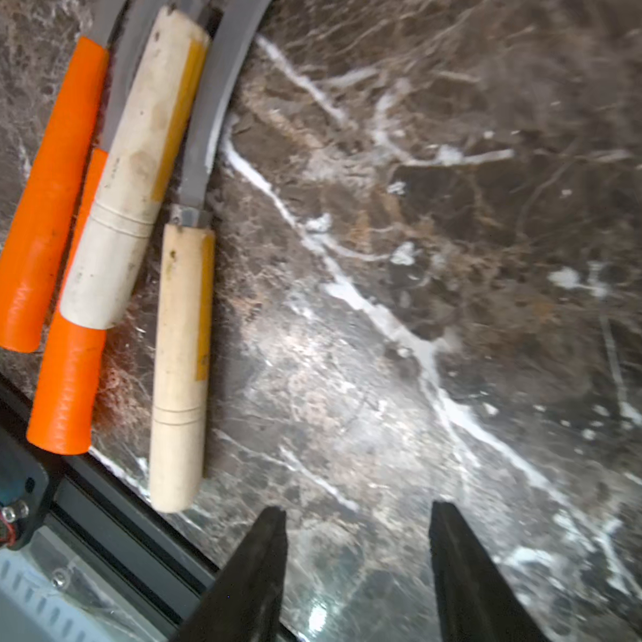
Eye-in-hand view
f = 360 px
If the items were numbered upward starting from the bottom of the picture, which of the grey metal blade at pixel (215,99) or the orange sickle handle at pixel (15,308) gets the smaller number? The orange sickle handle.
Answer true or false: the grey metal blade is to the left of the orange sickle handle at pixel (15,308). False.
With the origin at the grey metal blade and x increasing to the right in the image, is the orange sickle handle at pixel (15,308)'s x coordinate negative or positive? Negative.
